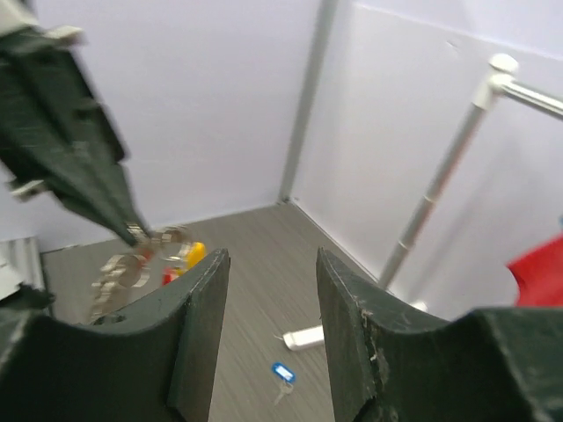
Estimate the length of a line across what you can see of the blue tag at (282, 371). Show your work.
Actual span ~ 4.6 cm
Endpoints: (274, 365), (294, 381)
Span in the image = sqrt((294 - 274)**2 + (381 - 365)**2) = 26 px
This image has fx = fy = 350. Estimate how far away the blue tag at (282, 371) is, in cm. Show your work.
Distance = focal length * actual span / span in the image = 350 * 4.6 / 26 = 61.9 cm
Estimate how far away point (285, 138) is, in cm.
106.1
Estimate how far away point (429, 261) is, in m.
0.791
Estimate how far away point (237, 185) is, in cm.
106.4
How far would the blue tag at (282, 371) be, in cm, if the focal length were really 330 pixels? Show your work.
Distance = focal length * actual span / span in the image = 330 * 4.6 / 26 = 58.4 cm
